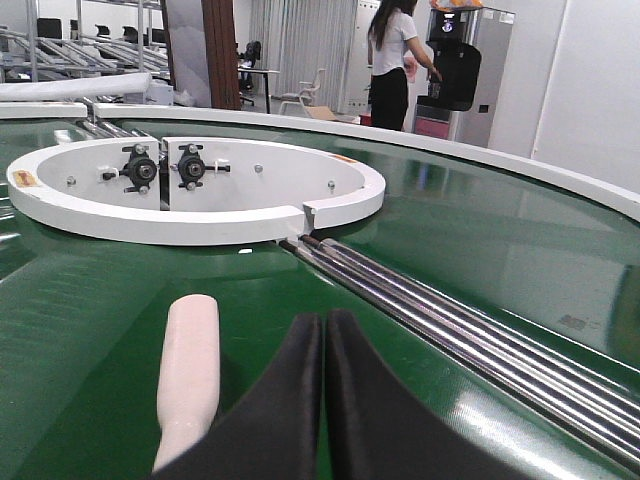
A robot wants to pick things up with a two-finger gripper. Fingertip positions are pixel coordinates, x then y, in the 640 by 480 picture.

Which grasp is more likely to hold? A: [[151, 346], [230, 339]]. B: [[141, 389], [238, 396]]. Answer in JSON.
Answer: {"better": "B", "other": "off_balance"}

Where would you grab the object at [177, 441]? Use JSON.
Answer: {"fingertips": [[142, 401], [235, 394]]}

